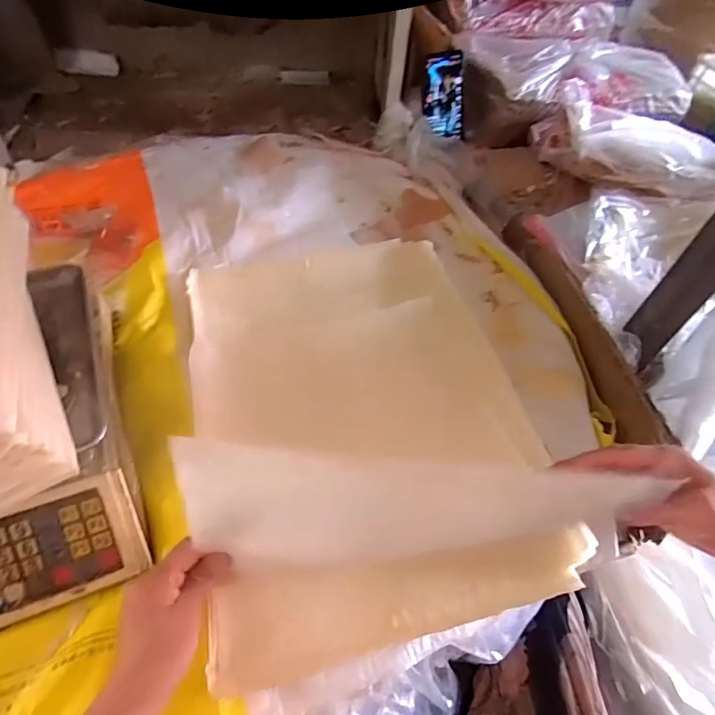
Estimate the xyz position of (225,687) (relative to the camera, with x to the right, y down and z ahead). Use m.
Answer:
(-0.107, 0.267, 0.365)

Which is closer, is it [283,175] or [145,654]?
[145,654]

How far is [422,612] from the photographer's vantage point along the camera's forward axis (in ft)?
1.343

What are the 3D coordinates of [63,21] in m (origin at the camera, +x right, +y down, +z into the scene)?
(-0.653, -0.746, 0.992)

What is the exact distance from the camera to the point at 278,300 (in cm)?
61.7

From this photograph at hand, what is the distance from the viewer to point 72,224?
672mm

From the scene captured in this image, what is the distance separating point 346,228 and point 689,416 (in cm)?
51.1

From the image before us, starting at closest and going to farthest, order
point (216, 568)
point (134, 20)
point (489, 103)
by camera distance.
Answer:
point (216, 568) < point (489, 103) < point (134, 20)

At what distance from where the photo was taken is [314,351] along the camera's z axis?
0.556 meters

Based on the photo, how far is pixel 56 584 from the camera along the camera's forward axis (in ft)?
1.231

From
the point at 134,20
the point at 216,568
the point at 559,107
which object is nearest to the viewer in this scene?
the point at 216,568

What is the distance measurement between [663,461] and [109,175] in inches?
33.85

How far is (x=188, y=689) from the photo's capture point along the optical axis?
348mm

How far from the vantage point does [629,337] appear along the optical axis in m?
0.527

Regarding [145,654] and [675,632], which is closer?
[145,654]

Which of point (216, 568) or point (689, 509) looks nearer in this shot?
point (689, 509)

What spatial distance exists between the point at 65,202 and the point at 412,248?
54.0cm

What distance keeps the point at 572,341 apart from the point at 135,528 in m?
0.540

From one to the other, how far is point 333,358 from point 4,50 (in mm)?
1131

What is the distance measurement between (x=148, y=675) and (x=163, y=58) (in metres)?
1.241

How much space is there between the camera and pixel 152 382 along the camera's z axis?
1.665ft

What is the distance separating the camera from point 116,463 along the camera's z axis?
39.7 centimetres

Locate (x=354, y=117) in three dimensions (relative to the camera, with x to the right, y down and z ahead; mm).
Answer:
(-6, -550, 1033)
